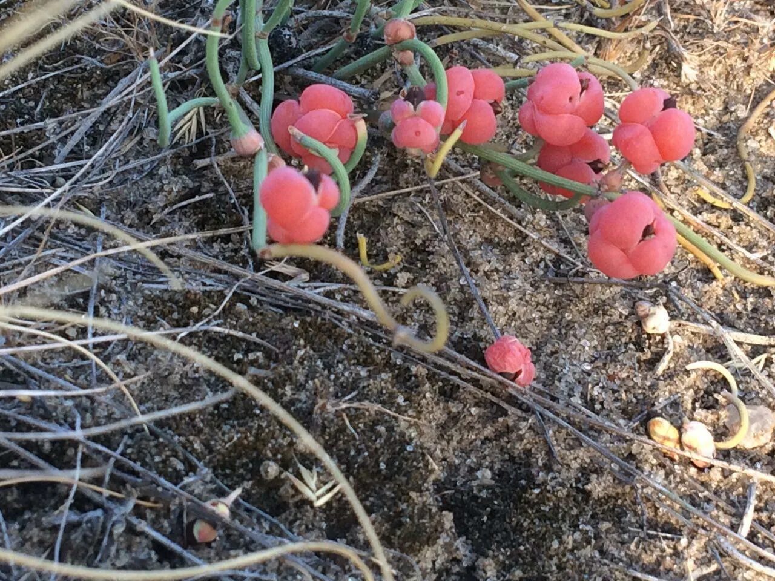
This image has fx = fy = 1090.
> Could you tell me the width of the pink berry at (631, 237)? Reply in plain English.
11 millimeters wide.
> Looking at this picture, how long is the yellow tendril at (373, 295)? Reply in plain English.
Maybe 23 millimeters.
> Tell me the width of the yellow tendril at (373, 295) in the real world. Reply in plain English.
Close to 2 millimeters.
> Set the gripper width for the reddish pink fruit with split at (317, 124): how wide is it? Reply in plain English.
roughly 11 millimeters
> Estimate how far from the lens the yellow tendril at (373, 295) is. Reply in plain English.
Close to 127 millimeters.
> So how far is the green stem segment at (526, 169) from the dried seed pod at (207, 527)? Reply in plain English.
They're about 63 millimeters apart.
